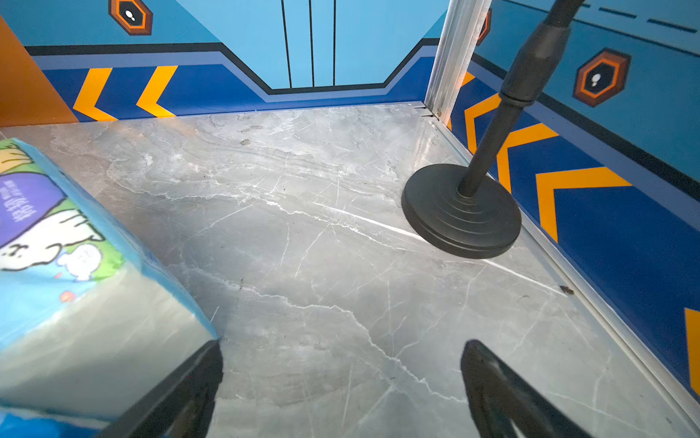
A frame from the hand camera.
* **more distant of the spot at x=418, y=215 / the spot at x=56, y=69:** spot at x=56, y=69
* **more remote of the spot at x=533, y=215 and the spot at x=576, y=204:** spot at x=533, y=215
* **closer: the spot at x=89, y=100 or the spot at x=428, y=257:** spot at x=428, y=257
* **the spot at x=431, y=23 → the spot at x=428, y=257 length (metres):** 0.362
